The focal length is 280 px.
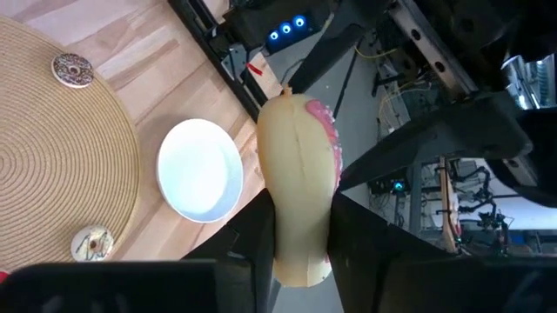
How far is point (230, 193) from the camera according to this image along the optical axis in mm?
586

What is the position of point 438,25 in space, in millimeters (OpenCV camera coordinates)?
(80, -64, 139)

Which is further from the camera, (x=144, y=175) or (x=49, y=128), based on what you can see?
(x=144, y=175)

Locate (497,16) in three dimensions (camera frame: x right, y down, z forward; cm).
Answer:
(9.4, -5.9, 11.9)

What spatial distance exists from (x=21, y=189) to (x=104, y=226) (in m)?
0.107

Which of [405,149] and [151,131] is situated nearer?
[405,149]

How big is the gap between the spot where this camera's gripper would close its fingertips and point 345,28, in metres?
0.086

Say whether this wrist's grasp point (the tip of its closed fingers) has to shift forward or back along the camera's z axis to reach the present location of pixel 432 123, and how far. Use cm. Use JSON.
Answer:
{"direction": "forward", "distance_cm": 2.5}

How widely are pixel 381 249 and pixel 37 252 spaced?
1.388 ft

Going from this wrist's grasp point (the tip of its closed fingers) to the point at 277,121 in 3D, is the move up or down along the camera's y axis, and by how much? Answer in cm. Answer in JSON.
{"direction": "up", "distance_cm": 3.0}

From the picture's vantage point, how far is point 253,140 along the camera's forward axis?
0.693m

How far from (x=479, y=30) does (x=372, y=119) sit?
173.58 inches

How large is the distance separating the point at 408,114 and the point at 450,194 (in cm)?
236.6

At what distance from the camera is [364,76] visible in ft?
14.354

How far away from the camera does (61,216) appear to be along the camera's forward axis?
361 mm

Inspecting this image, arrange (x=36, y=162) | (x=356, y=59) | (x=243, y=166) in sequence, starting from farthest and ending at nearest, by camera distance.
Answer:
(x=356, y=59)
(x=243, y=166)
(x=36, y=162)

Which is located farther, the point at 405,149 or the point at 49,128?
the point at 49,128

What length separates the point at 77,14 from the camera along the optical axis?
0.419 meters

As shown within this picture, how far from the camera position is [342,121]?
3390mm

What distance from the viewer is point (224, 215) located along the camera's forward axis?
555 mm

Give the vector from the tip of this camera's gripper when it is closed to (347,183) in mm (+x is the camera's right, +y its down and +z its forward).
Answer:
(24, -5, 29)

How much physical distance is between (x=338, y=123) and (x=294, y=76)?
3241mm

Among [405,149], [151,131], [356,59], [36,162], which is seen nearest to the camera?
[405,149]

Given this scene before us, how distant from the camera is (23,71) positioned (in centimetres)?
35.5

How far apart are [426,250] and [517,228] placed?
14.599 feet

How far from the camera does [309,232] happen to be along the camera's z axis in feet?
0.305

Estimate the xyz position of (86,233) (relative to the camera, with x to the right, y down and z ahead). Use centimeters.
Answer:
(-24.9, 10.2, 36.8)
